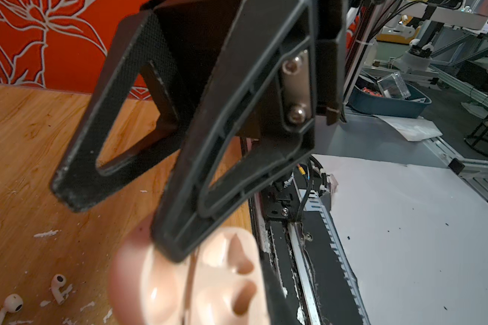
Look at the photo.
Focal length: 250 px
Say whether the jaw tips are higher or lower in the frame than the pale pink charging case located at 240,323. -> higher
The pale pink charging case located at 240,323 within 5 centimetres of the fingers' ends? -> yes
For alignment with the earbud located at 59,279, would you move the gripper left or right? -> left
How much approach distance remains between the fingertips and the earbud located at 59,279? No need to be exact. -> 5 inches
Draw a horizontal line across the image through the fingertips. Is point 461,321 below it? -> yes
